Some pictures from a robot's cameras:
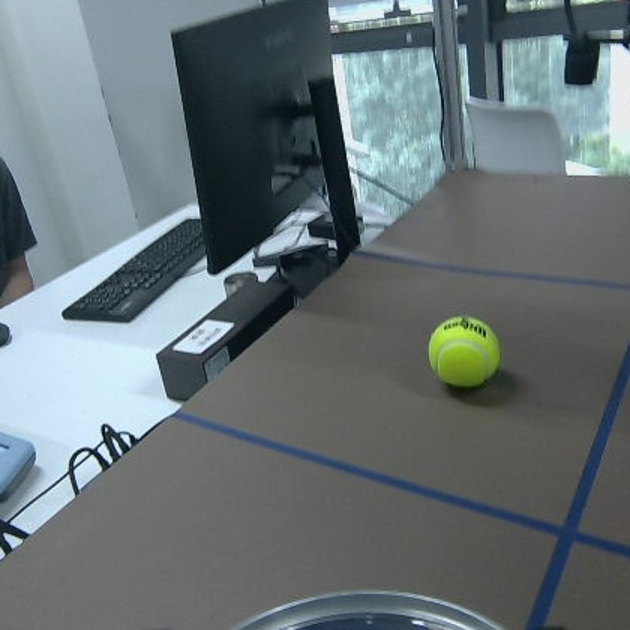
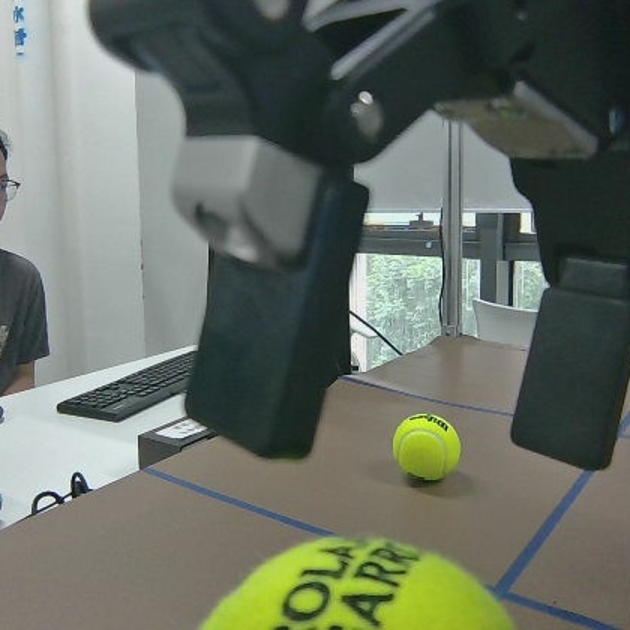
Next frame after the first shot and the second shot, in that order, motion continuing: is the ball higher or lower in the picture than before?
lower
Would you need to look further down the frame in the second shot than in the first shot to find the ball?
yes
